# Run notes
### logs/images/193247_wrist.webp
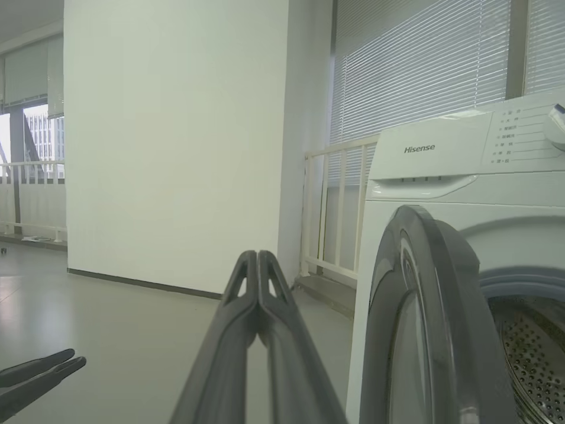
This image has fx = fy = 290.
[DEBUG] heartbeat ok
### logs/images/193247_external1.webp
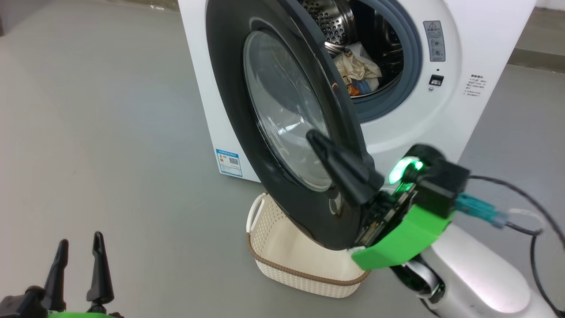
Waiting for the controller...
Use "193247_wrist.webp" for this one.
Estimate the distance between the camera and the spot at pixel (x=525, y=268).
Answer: 1.2 ft.
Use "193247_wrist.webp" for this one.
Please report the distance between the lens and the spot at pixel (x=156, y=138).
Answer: 6.6 ft.
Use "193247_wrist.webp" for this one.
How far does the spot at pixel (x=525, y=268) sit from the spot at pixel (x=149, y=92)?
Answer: 7.3 ft.
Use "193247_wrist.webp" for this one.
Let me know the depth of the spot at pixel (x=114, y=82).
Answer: 6.7 ft.
